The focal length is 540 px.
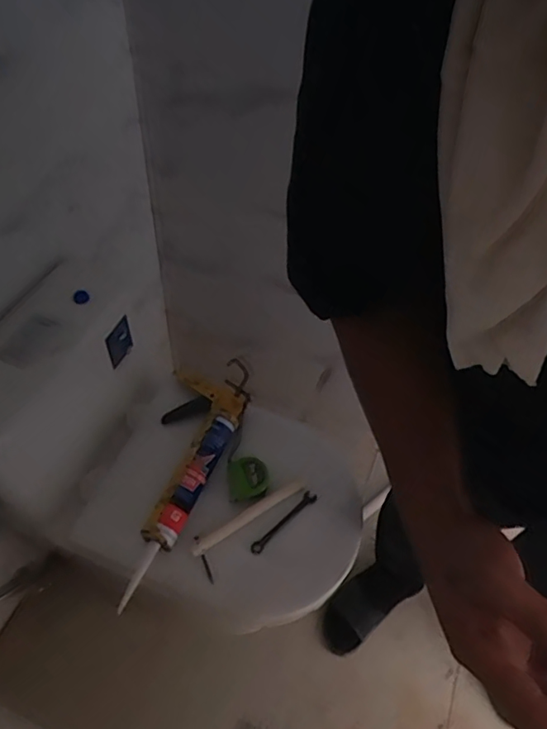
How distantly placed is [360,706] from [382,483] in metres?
0.533

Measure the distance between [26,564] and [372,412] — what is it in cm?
104.9

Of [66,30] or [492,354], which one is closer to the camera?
[492,354]

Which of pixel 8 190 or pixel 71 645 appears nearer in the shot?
pixel 8 190

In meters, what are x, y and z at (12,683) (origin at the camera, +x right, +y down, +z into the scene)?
(-0.534, 0.654, 1.102)

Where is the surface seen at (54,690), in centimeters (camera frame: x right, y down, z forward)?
(-46.0, 68.6, 113.2)

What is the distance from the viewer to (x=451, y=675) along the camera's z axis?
1174mm

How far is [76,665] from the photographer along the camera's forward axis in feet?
3.831

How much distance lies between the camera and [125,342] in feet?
2.914

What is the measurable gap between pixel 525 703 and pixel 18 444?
704 millimetres

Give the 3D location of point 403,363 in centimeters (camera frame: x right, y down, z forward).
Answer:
(11.0, -0.1, 45.5)

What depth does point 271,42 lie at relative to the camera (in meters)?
0.728

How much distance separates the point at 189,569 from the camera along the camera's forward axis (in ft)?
2.685

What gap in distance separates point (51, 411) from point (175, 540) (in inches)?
10.69

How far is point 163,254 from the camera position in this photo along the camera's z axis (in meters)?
1.185

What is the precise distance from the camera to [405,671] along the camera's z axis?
3.882 ft

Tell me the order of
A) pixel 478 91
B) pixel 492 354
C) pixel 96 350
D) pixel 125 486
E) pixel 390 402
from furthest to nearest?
pixel 125 486 → pixel 96 350 → pixel 390 402 → pixel 492 354 → pixel 478 91

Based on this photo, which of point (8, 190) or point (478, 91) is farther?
point (8, 190)

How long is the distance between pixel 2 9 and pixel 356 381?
468 millimetres

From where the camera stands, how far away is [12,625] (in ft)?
3.731

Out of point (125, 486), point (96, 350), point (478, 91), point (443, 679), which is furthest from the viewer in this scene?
point (443, 679)

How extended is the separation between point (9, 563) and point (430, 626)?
3.065 feet

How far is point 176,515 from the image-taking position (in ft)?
2.691
